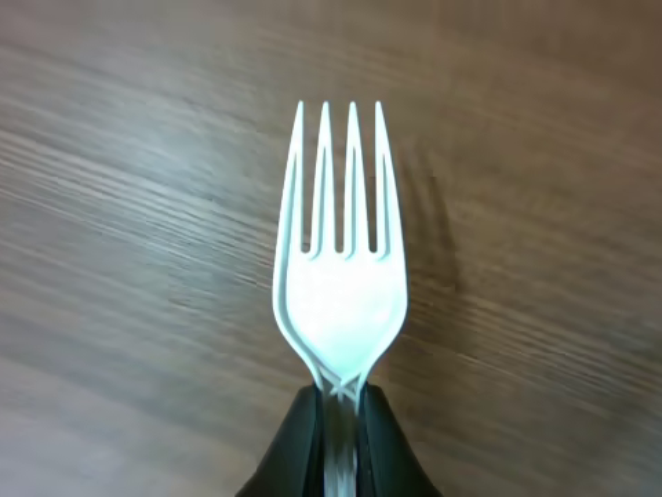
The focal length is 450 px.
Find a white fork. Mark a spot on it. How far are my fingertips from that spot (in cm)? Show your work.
Where the fingertips would meet: pixel (341, 408), depth ≈ 9.5 cm
White fork: pixel (339, 303), depth ≈ 10.5 cm
Ahead = object depth − fingertip depth = 10.5 − 9.5 = 1.0 cm
Right of the fingertips ≈ 0.0 cm
Down from the fingertips ≈ -2.1 cm
Distance = √(ahead² + right² + down²) = √(1.0² + 0.0² + (-2.1)²) = 2.3 cm
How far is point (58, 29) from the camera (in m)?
0.150
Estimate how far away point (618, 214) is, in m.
0.127
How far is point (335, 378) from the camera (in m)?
0.101
